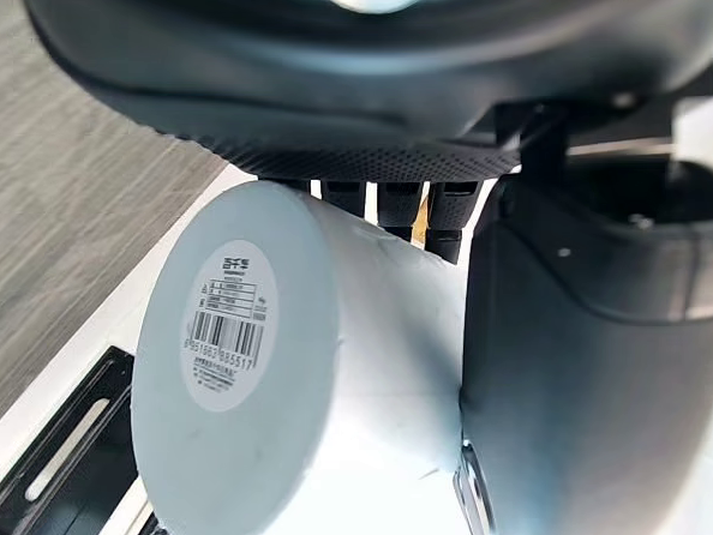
1. From the cup at pixel (x=288, y=376), how far is pixel (x=143, y=451)? Answer in a sentence.
The distance is about 2.0 inches.
2. Could you figure out which of pixel (x=143, y=451) and the cup at pixel (x=288, y=376) is farther away? Tell me briefly.
Pixel (x=143, y=451).
3. Pixel (x=640, y=250) and pixel (x=357, y=293): which one is nearer to the camera? Answer in a sentence.
The closer one is pixel (x=640, y=250).
4. Tell me the distance from the viewpoint to pixel (x=574, y=415). Tell me briefly.
Roughly 1.8 inches.
5. Along the optical axis, what's the offset from pixel (x=203, y=82) to pixel (x=132, y=133)? Answer in a sentence.
My estimate is 39.2 inches.
6. Say whether pixel (x=544, y=482) is located less than 5 inches from the camera that shot this. (Y/N)
Y.
